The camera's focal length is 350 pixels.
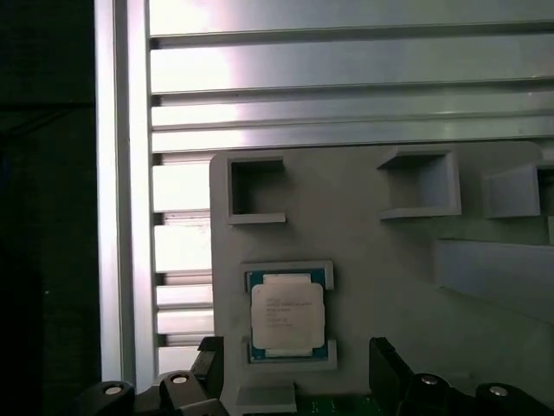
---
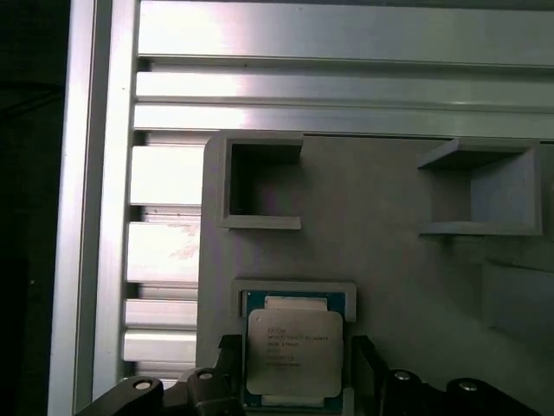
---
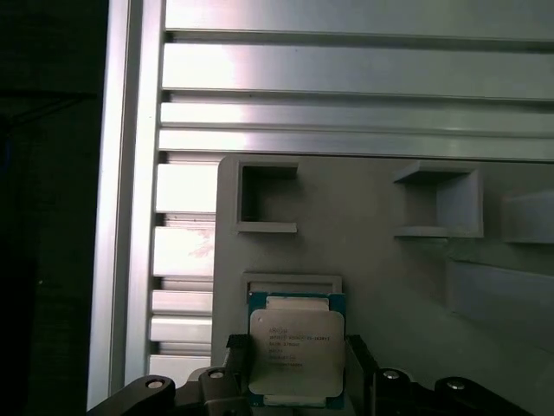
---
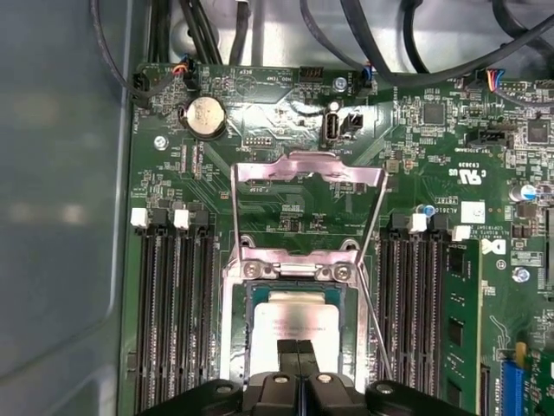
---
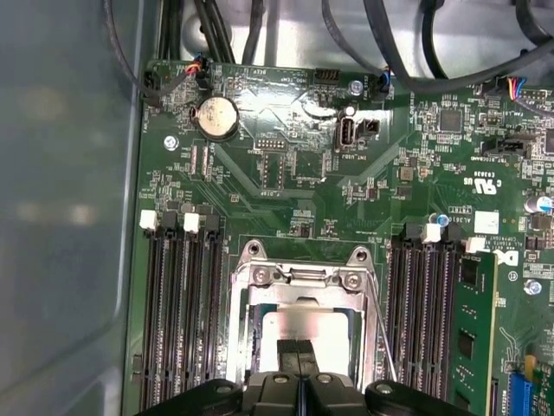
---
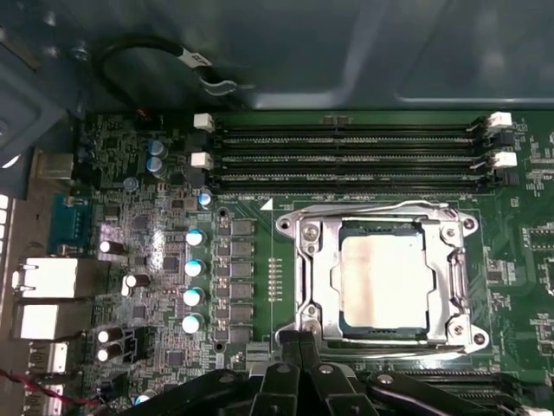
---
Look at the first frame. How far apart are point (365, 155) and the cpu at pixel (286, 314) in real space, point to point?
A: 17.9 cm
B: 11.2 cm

B

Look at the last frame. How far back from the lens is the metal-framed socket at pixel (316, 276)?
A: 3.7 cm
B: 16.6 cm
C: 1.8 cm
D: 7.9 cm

B

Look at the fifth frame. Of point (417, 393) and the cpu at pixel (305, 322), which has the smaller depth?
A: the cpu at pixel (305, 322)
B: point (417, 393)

B

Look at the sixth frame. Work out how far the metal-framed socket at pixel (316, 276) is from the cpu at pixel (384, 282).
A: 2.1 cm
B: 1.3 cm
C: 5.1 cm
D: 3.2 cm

D

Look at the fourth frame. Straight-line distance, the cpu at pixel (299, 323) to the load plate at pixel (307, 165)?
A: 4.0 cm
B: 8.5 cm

B

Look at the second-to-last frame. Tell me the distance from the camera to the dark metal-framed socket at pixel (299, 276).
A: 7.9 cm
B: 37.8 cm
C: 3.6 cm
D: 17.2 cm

D

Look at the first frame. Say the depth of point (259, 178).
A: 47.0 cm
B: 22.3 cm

B

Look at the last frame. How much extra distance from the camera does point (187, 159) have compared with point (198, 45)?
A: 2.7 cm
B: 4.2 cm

B

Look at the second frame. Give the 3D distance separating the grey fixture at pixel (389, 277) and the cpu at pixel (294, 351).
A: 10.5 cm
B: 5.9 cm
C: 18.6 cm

B

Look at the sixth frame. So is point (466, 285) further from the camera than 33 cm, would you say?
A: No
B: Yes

A

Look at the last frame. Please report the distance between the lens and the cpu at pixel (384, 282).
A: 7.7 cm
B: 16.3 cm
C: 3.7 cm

B

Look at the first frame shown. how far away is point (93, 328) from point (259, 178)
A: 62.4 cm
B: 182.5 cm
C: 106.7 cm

C

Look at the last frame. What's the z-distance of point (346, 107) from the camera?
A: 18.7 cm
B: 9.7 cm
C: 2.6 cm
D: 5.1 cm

A

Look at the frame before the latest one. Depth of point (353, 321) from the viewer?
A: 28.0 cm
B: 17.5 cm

B

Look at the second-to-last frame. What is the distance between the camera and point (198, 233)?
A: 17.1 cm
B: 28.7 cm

A

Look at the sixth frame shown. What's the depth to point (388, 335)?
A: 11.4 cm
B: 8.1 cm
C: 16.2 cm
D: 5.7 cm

C

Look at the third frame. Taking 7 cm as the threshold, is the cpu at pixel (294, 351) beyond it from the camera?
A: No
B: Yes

B

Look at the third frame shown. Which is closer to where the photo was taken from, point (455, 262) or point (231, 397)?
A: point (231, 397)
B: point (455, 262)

A

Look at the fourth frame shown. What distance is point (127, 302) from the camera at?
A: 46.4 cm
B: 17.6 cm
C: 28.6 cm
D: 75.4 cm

B

